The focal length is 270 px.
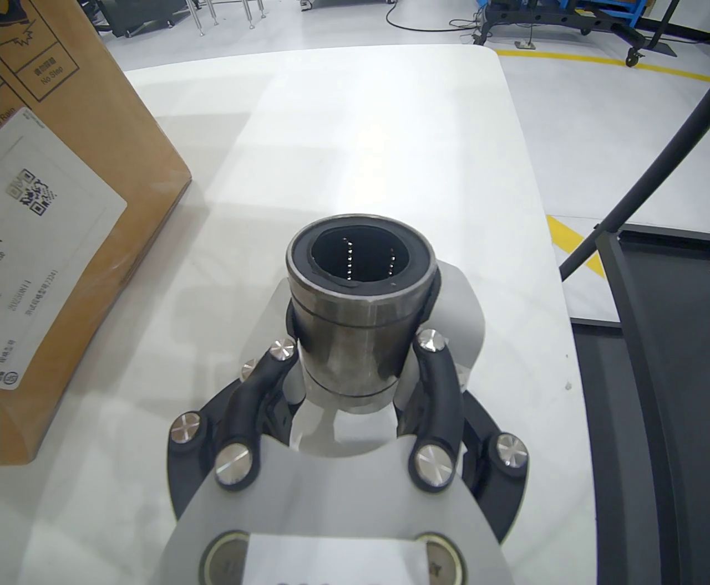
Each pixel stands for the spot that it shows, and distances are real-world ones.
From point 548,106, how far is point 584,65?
643 mm

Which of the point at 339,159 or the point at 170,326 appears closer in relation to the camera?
the point at 170,326

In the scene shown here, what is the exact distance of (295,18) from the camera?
2.353m

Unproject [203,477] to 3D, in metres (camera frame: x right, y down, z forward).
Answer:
(-0.034, 0.047, 0.062)

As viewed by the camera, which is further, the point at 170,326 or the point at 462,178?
the point at 462,178

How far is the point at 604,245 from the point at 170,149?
57.8 cm

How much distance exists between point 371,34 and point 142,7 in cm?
294.0

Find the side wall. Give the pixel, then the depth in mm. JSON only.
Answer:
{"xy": [67, 193], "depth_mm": 145}

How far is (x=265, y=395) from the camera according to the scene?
74 millimetres

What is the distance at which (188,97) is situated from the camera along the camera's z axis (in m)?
0.310

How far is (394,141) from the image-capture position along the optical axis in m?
0.228

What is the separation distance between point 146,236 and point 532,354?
0.272m

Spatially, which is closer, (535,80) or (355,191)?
(355,191)

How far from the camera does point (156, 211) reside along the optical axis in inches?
8.12

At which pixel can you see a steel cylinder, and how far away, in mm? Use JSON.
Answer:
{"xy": [357, 287], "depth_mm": 80}

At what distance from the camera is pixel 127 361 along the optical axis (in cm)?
16.3

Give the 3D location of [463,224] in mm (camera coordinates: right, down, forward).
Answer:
(82, -40, 180)

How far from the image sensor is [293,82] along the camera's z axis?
0.295 meters

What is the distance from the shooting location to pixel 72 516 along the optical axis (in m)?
0.124
